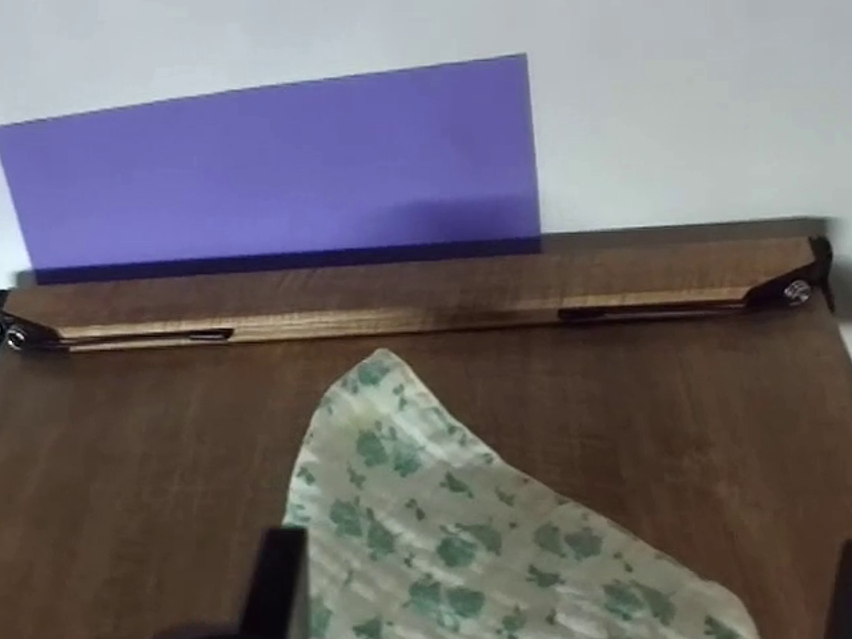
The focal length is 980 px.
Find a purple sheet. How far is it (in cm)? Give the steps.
Position in the image: (366, 159)
Edges: (16, 210), (533, 145)
Size in pixels = √((533 − 16)² + (210 − 145)²) = 521 px
True size ≈ 25.8 cm
Distance = focal length × true size / size in pixels = 980 × 25.8 / 521 = 48.5 cm
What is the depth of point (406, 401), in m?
0.378
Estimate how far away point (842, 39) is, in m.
0.435
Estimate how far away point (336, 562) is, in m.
0.338
